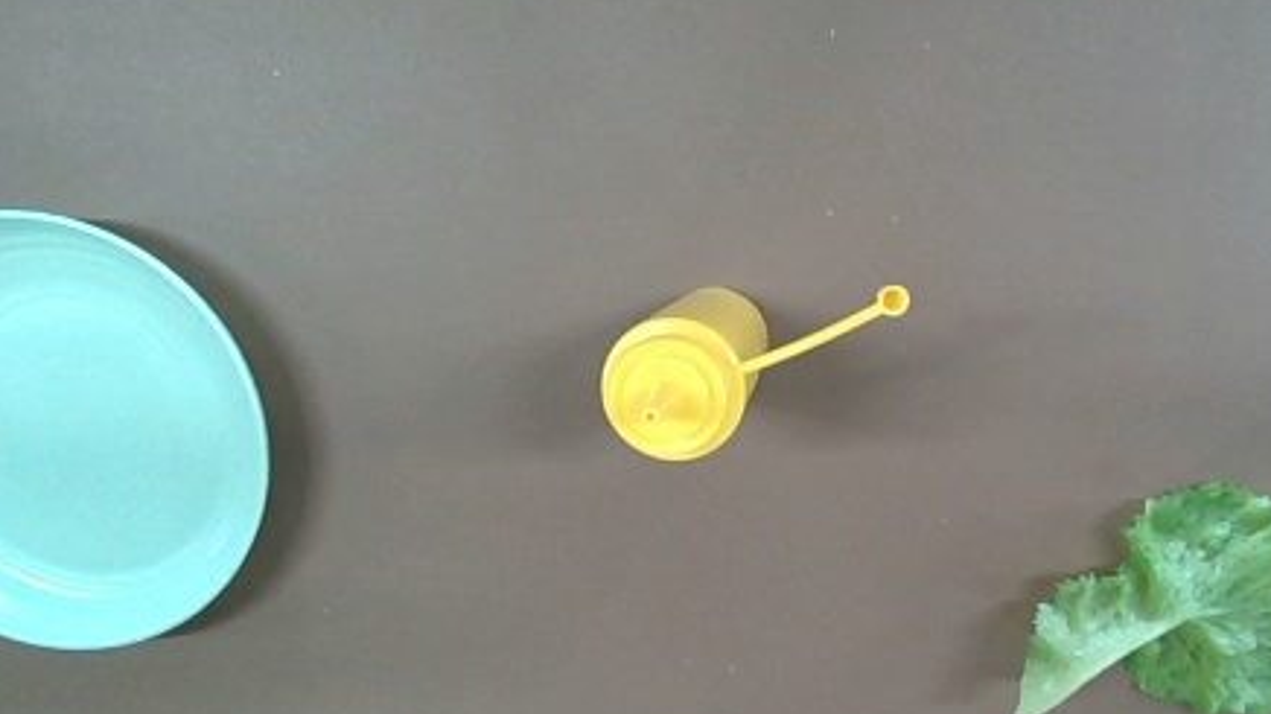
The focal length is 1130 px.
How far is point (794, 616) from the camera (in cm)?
53.4
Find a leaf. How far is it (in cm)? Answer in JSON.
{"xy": [1228, 604], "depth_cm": 50.8}
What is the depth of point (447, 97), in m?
0.479
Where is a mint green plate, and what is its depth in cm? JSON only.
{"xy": [62, 421], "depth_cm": 51.0}
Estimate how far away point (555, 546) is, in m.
0.527
